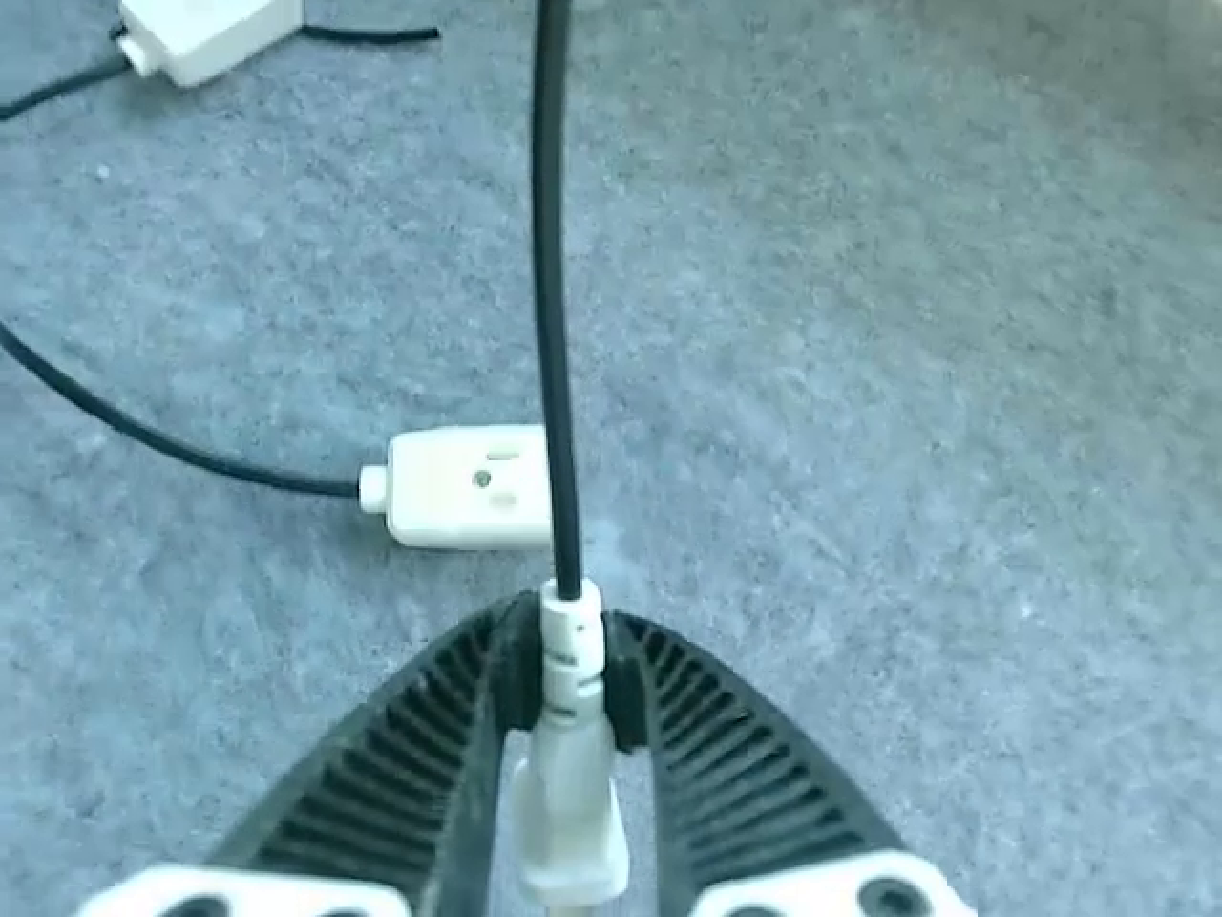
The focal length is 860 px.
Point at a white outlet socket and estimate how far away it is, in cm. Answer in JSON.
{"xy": [472, 488], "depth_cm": 21.8}
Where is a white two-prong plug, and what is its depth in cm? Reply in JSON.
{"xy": [568, 791], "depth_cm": 12.1}
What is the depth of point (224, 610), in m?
0.22
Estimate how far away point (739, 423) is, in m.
0.26
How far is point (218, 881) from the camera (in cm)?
7.2
